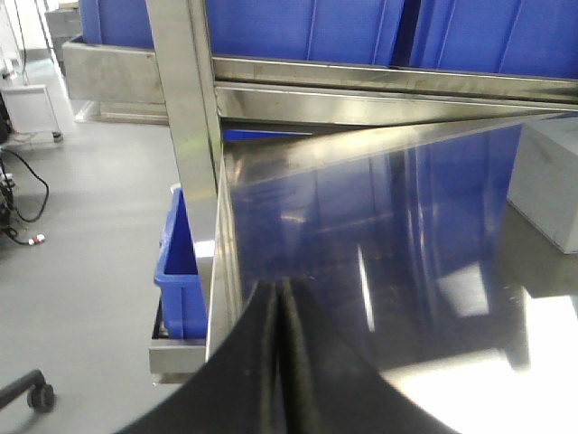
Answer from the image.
Find the difference in distance from the camera, pixel x=48, y=250 versus pixel x=116, y=302. Roughly is fine. Tell me briefly.
The gap is 11 inches.
Judging by depth only, is pixel x=540, y=394 nearer to the viewer than pixel x=34, y=381?
Yes
How far off is pixel x=94, y=347 from whoever took this picture? Roughly is fine. Tell me briefly.
Looks like 52 inches.
For this image, determine the depth of pixel x=314, y=340. Roughly is fine. Tell me briefly.
The depth is 3 inches.
Estimate, in the real 3D scene, the distance from pixel x=540, y=394 to pixel x=94, y=347. Roughly is fine. Tell me briefly.
Around 52 inches, point to point.
Under 30 inches from the camera, pixel x=364, y=238?
Yes
